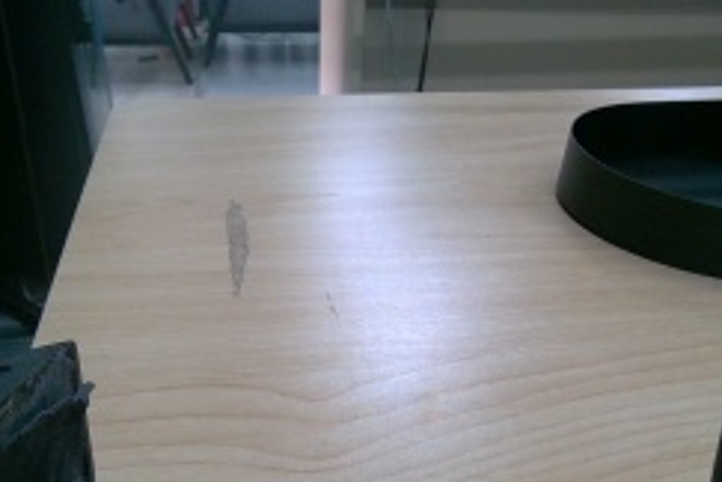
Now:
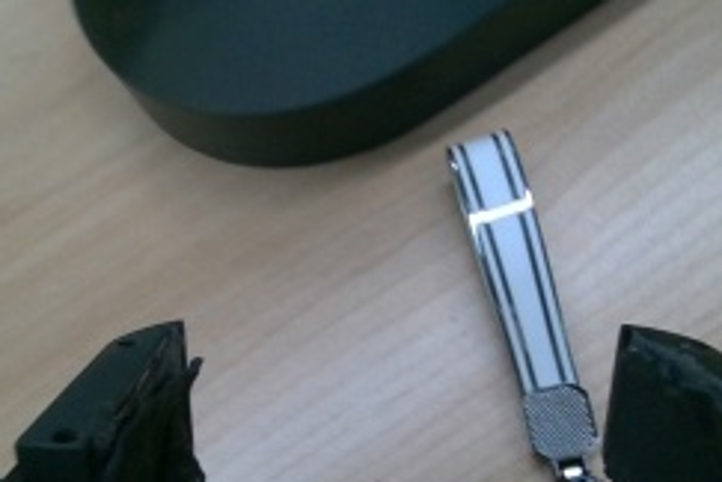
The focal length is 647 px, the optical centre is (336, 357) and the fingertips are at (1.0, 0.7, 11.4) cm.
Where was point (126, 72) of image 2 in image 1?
[595, 177]
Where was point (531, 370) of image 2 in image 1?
out of view
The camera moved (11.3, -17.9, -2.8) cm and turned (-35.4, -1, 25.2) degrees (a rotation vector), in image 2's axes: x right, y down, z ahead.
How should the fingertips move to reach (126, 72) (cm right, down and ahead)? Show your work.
Same point in image 1: (595, 177)
Lens distortion: small
Without the rotation = (595, 177) rotated by (35.4, 1, -25.2) degrees = (483, -631)
Shift in y = -631 − 72 = -703 px
Pixels from centre = -631 − 357 = -988 px
Depth = (focal length × move down − pixels from centre × move ahead) ÷ shift = (647 × (-17.9) − (-988) × (-2.8)) ÷ (-703) = (-11581.3 − 2766.4) ÷ (-703) = -14347.7 ÷ (-703) = 20.4 cm
Right of the camera = (x − centre x) × depth ÷ focal length = (126 − 336) × 20.4 ÷ 647 = -6.6 cm
Down from the camera = (y − centre y) × depth ÷ focal length = (72 − 357) × 20.4 ÷ 647 = -9.0 cm
From the fingertips = (right, down, depth) − fingertips = (-6.6, -9.0, 20.4) − (1.0, 0.7, 11.4) = (-7.6, -9.7, 9.0) cm
Between the fingers? no
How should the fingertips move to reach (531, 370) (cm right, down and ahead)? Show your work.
Same point in image 1: out of view, so can't triangulate
Depth ≈ 16.3 cm
Right of the camera = (x − centre x) × depth ÷ focal length = (531 − 336) × 16.3 ÷ 647 = 4.9 cm
Down from the camera = (y − centre y) × depth ÷ focal length = (370 − 357) × 16.3 ÷ 647 = 0.3 cm
From the fingertips = (right, down, depth) − fingertips = (4.9, 0.3, 16.3) − (1.0, 0.7, 11.4) = (3.9, -0.4, 4.9) cm
Between the fingers? no
